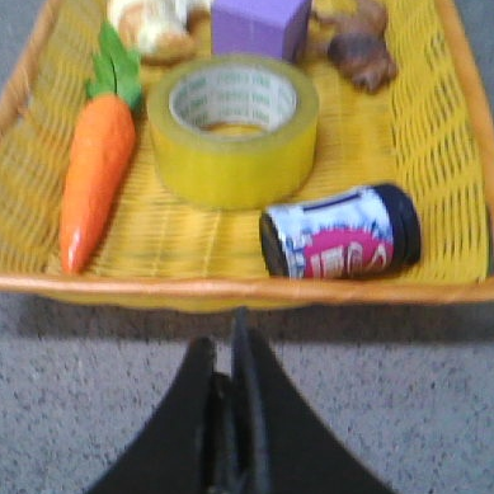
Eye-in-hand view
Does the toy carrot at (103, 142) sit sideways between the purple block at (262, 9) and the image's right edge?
No
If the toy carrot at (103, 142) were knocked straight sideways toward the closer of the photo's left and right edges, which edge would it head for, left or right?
Left
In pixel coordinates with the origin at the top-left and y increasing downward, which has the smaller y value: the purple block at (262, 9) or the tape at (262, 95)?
The purple block
